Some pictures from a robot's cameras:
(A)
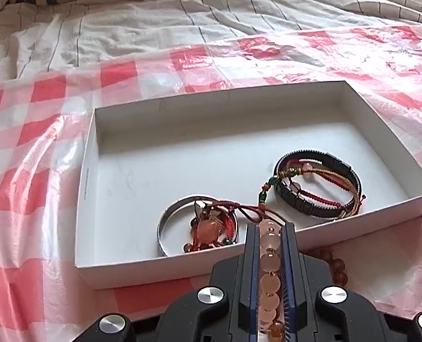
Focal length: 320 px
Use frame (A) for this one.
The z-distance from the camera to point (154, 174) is 11.6 inches.
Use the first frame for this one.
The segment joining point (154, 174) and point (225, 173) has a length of 2.6 inches.
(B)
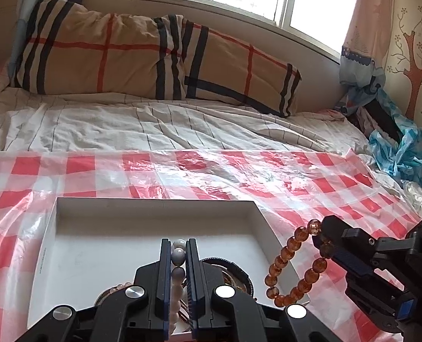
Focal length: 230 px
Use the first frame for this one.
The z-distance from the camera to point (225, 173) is 11.5 inches.
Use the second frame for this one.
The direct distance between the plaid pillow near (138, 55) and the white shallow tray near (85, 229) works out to 25.9 inches.
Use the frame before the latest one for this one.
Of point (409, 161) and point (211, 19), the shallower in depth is point (409, 161).
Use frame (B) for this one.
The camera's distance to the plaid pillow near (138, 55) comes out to 27.9 inches.
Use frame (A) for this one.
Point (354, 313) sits 2.7 inches from the camera.
